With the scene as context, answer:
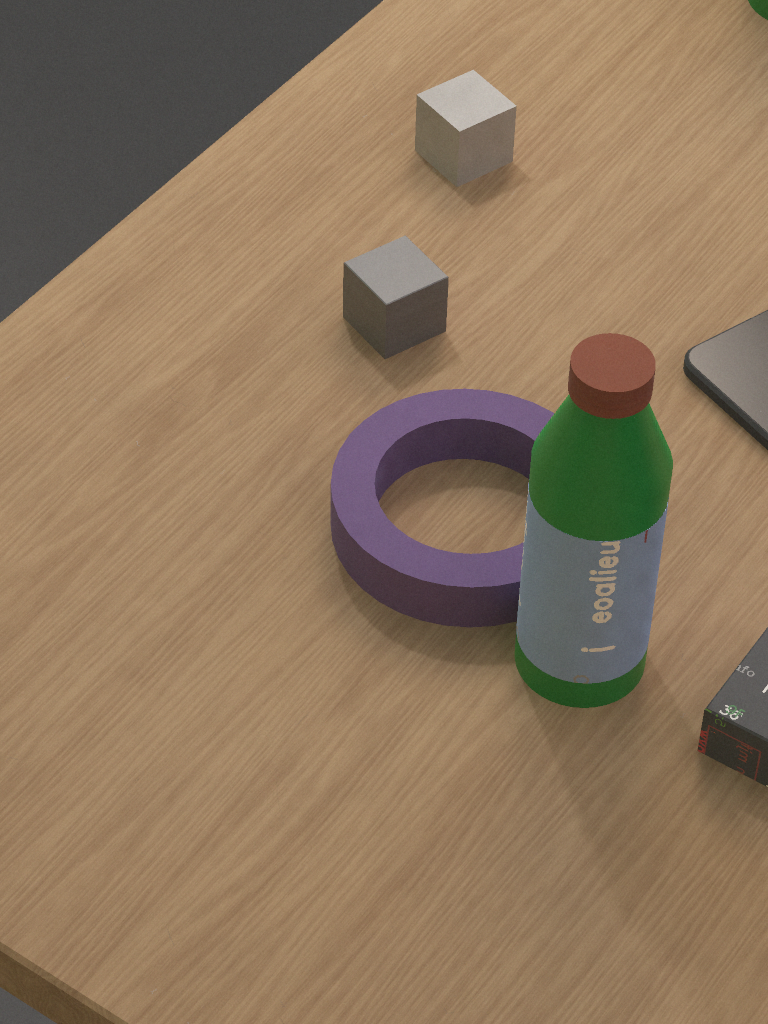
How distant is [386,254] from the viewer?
1.172 metres

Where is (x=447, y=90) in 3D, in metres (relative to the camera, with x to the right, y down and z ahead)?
(0.030, -0.196, 1.252)

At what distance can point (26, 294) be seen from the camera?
221.8cm

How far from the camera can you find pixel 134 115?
2382 millimetres

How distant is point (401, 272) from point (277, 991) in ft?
1.147

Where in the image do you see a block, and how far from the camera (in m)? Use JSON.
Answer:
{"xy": [465, 128], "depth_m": 1.233}

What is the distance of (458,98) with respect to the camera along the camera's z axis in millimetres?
1248

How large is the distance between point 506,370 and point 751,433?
4.34 inches

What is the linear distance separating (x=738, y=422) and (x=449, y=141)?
20.3 cm

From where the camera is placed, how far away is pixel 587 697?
3.405 feet

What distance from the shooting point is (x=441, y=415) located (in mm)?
1117

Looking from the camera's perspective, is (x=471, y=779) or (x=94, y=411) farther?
(x=94, y=411)

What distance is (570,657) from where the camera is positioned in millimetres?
1022

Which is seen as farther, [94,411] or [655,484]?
[94,411]

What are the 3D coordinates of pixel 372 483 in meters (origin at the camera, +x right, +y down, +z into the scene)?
(-0.005, -0.012, 1.089)

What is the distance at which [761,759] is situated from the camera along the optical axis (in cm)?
100.9

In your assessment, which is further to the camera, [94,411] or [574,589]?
[94,411]

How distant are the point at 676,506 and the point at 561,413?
0.169 m
